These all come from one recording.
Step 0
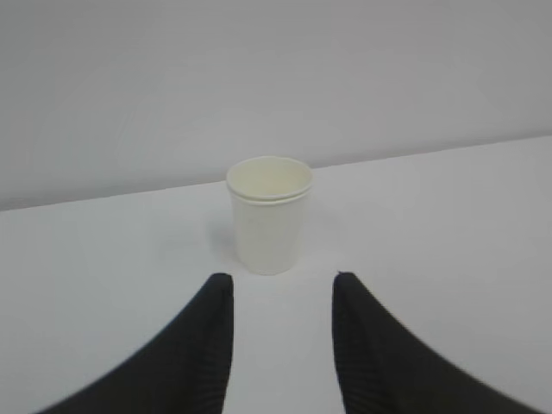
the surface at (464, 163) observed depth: 22.8 inches
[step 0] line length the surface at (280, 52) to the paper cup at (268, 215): 9.1 inches
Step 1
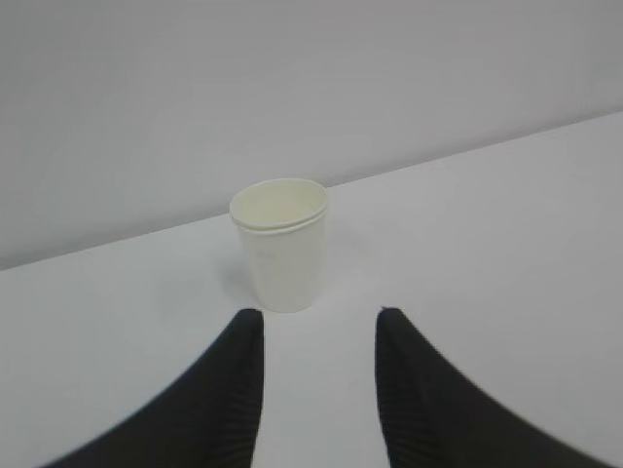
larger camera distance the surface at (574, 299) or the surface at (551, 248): the surface at (551, 248)
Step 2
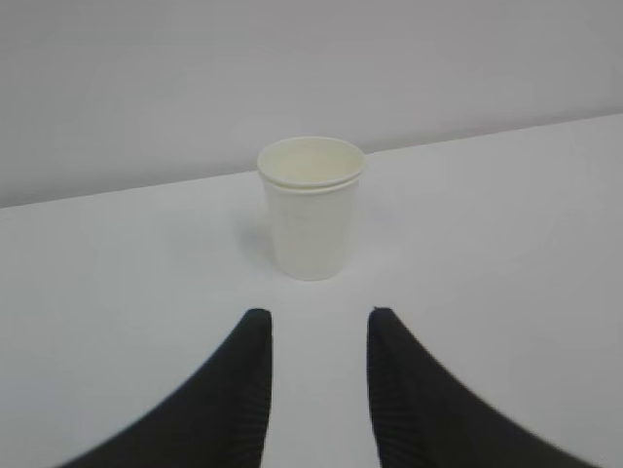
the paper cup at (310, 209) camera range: 12.0 inches
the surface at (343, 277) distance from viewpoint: 13.8 inches
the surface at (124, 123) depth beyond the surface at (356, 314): 5.0 inches
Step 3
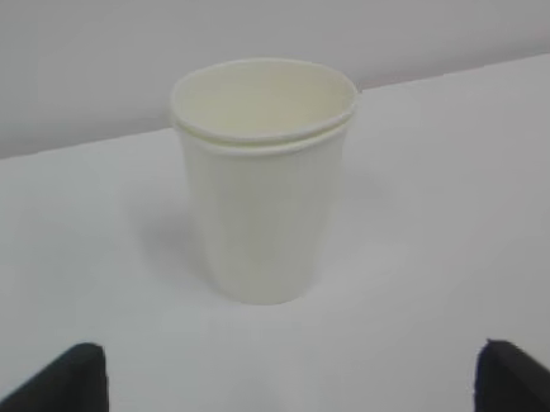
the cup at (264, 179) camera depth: 8.9 inches
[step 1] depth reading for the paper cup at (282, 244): 13.0 inches
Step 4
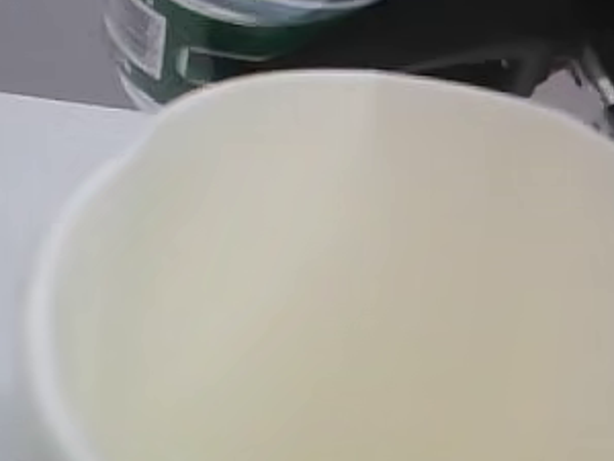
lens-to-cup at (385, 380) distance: 5.4 inches
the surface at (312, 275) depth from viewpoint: 5.2 inches
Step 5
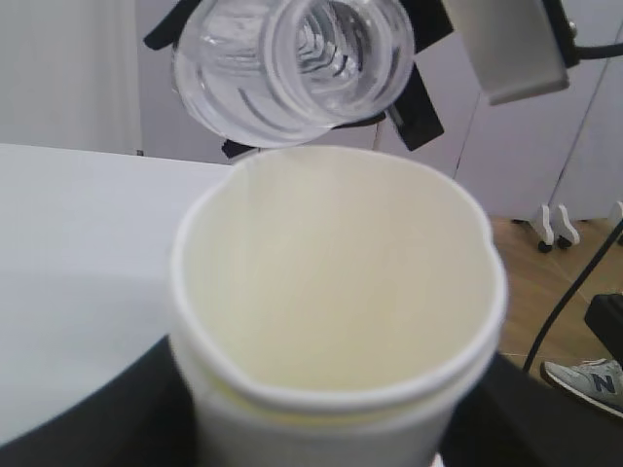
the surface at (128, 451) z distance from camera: 2.5 inches
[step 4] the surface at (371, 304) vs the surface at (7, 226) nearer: the surface at (371, 304)
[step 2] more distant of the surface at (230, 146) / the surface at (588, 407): the surface at (230, 146)
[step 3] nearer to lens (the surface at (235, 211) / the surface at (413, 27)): the surface at (235, 211)
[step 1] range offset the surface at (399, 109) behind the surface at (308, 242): 8.8 inches
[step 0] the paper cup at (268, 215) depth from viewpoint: 13.1 inches
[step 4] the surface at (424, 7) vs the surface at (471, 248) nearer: the surface at (471, 248)
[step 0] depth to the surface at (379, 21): 19.7 inches
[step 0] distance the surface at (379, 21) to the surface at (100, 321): 16.9 inches
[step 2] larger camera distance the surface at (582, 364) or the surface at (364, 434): the surface at (582, 364)
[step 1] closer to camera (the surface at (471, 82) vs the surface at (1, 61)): the surface at (1, 61)
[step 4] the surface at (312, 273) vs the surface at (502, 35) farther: the surface at (502, 35)
